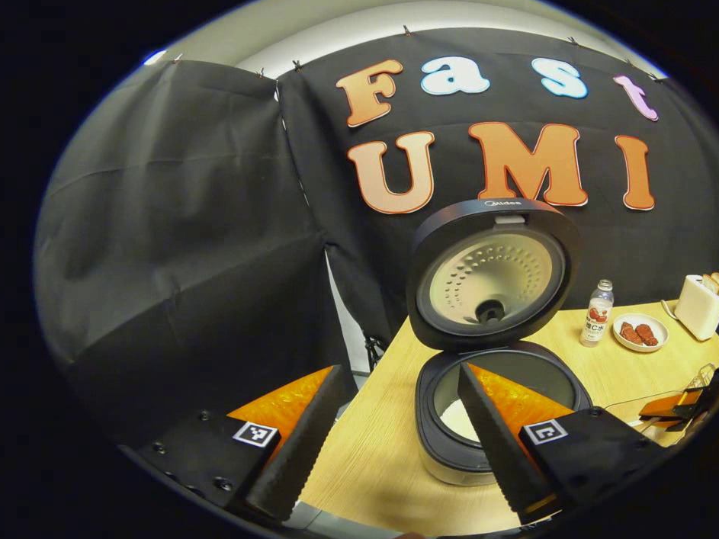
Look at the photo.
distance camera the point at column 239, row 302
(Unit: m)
0.666 m
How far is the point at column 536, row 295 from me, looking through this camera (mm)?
272 mm
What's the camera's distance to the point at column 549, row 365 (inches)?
9.8 in
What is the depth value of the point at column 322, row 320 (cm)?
109.6 cm
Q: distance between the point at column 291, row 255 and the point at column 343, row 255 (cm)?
28.4 cm
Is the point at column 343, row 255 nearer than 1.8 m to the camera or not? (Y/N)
Y
